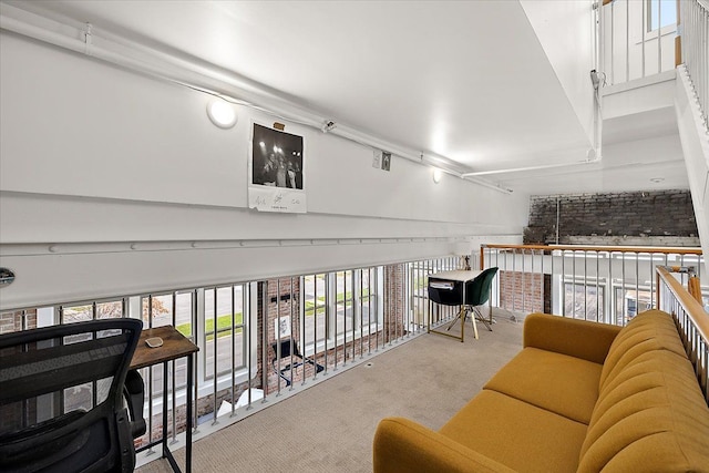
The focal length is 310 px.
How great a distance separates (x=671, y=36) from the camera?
12.3 ft

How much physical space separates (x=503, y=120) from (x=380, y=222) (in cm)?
157

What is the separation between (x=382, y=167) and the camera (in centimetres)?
347

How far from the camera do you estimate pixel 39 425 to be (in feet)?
3.71

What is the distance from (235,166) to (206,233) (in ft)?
1.66

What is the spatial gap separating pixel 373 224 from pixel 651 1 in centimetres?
459

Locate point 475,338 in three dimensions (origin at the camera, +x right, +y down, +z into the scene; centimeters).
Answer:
(155, 130, 402)

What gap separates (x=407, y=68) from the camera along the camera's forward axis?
194 centimetres

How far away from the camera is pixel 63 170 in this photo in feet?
5.15

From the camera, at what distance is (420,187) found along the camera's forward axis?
4.09 metres

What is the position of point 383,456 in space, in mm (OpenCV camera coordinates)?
(106, 793, 1130)

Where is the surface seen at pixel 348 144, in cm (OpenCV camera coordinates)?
(-6, -89, 305)

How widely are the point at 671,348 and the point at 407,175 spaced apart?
289 centimetres

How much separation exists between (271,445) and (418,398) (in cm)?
121

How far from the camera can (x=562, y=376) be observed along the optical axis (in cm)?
199

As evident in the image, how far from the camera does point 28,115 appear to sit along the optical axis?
1.47 metres

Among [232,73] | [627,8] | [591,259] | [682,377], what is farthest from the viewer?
[591,259]

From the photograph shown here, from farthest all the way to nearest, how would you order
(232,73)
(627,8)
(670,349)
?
(627,8)
(232,73)
(670,349)

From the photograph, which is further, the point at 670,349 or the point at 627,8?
the point at 627,8

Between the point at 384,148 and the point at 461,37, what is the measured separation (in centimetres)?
177

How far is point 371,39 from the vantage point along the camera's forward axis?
5.44ft

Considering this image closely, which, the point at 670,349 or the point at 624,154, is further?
the point at 624,154

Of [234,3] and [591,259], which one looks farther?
[591,259]
